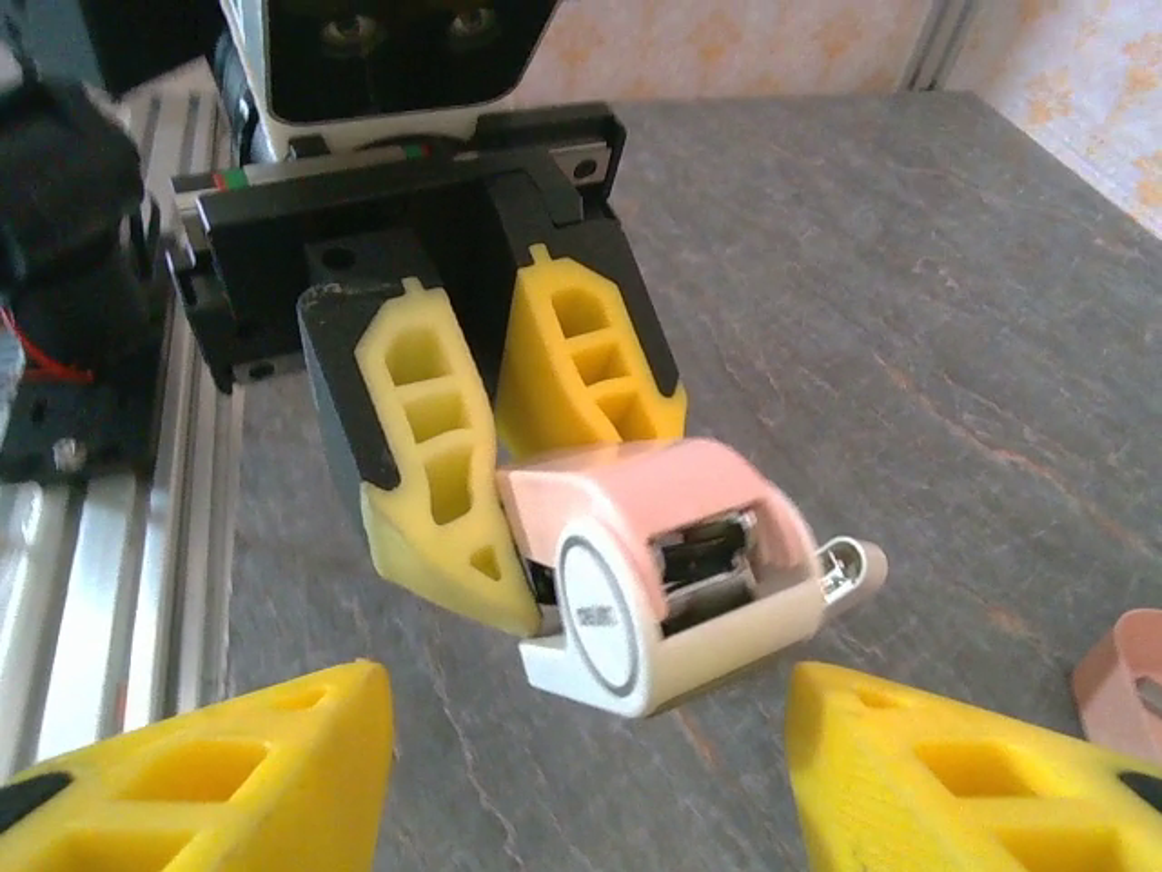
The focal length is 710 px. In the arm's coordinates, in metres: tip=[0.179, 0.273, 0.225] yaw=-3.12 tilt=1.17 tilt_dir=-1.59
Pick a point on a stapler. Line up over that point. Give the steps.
Stapler: pixel (663, 573)
Where the gripper would land: (591, 697)
Error right in the image ≈ 0.007 m
Error up in the image ≈ 0.010 m
Image right, in the arm's axes = (cos(yaw), sin(yaw)) = (cos(-3.12), sin(-3.12)) = (-1.000, -0.022)
Image up, in the arm's axes = (-sin(yaw), cos(yaw)) = (0.022, -1.000)
Move = error right * image right + error up * image up = 0.007 * (-1.000, -0.022) + 0.010 * (0.022, -1.000) = (-0.007, -0.010) m
Target = tip + move = (0.179, 0.273) + (-0.007, -0.010) = (0.172, 0.263) m
Length of the move = sqrt((-0.007)^2 + (-0.010)^2) = 0.012 m
Lined up to begin with (within 0.02 m)? 0.012 < 0.02, so yes
